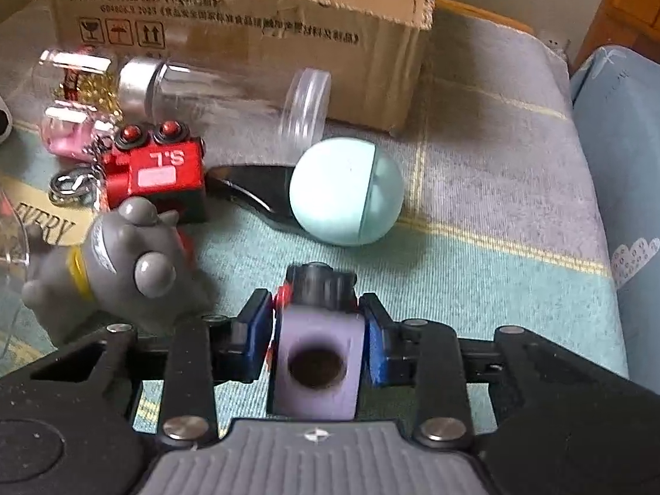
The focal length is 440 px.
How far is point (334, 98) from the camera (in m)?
0.250
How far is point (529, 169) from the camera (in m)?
0.264
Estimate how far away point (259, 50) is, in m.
0.237
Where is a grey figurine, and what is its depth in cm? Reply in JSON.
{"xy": [126, 268], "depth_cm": 14.7}
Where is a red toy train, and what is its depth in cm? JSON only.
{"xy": [156, 174], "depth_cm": 19.1}
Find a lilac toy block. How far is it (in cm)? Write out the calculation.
Pixel: (317, 355)
Opposite edges: (275, 337), (363, 347)
Size in pixels = √((363 − 275)² + (347 − 337)²) = 89 px
True size ≈ 2.4 cm
Distance from the camera = focal length × true size ÷ size in pixels = 440 × 2.4 ÷ 89 = 11.9 cm
